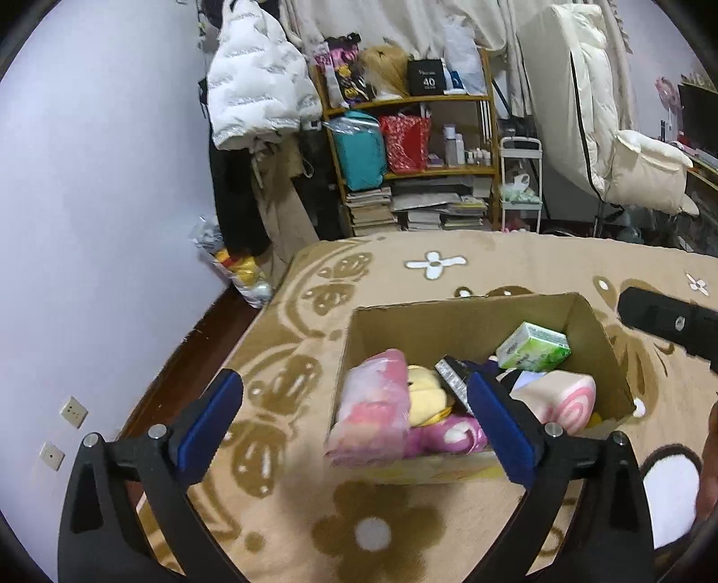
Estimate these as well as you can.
**Question:** How far does point (415,75) lie from the point of view of this shot?
**Answer:** Close to 0.825 m.

**Question:** What's the distance between the green tissue pack @ (534,348) and point (398,191)?
**Answer:** Around 1.069 m, point to point.

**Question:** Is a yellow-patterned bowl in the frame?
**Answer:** No.

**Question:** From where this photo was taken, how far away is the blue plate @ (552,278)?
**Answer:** I'd need a view that shows the blue plate, and this one doesn't.

